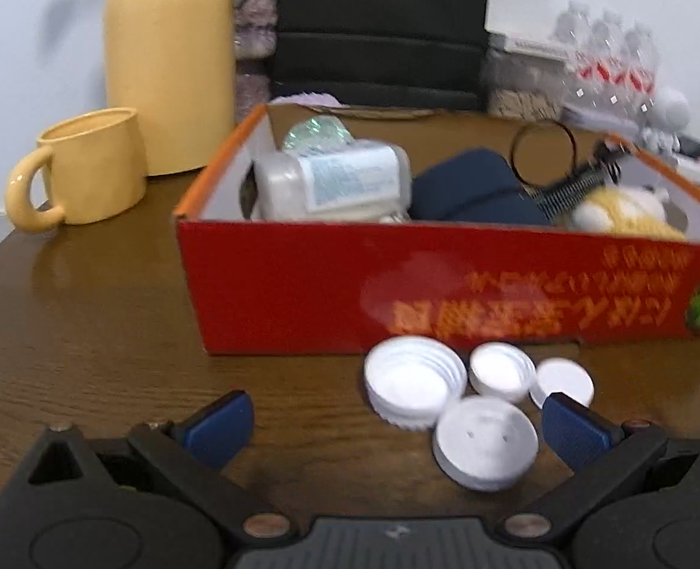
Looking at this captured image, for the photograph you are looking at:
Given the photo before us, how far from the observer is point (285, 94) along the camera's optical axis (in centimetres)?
51.4

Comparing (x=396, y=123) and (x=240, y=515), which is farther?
(x=396, y=123)

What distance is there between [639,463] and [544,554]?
0.117 ft

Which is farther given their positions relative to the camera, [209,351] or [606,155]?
[606,155]

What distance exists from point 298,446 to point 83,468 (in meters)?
0.100

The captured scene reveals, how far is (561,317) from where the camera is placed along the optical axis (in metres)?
0.192

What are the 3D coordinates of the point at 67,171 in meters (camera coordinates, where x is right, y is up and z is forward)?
(-0.222, 0.087, 0.286)

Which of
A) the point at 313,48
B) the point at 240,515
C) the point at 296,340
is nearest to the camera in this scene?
the point at 240,515

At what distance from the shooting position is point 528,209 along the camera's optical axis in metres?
0.221

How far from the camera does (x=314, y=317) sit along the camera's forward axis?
0.186 meters

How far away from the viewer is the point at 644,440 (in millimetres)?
76

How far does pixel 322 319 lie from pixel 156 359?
0.281 feet

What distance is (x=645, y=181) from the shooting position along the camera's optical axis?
0.989ft

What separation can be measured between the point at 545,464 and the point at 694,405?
0.100 meters

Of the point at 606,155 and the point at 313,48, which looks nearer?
the point at 606,155

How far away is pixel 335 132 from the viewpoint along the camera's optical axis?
0.991 feet

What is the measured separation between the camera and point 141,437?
0.088m

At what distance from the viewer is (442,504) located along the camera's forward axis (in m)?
0.141

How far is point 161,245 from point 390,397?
20.4 cm

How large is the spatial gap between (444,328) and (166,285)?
16.2 centimetres

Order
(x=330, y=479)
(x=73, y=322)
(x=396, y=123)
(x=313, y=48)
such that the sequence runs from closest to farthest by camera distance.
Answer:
(x=330, y=479) → (x=73, y=322) → (x=396, y=123) → (x=313, y=48)

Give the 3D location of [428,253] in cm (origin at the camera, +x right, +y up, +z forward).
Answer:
(3.0, 1.2, 16.8)

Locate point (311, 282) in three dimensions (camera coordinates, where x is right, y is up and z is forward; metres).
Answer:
(-0.015, 0.001, 0.175)
